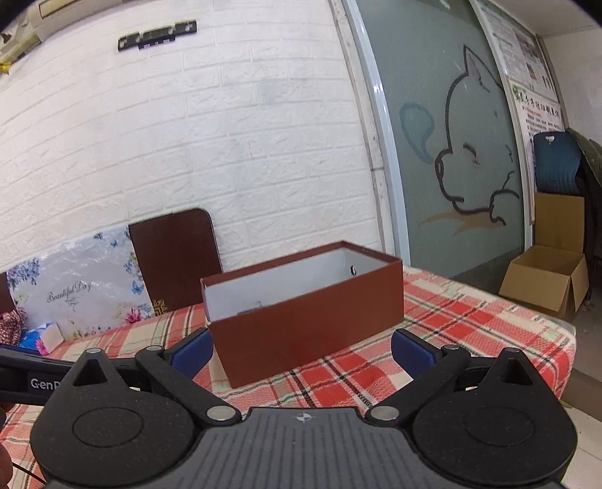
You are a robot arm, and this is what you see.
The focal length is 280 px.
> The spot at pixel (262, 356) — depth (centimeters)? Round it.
Around 32 cm
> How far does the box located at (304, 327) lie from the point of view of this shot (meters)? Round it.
Around 0.33 m
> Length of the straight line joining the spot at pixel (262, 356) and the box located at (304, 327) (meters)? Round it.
Around 0.06 m
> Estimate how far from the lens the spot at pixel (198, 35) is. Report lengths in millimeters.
Around 497 mm
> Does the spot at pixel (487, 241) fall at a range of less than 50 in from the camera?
Yes
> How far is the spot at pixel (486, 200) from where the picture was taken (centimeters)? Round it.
Around 89 cm
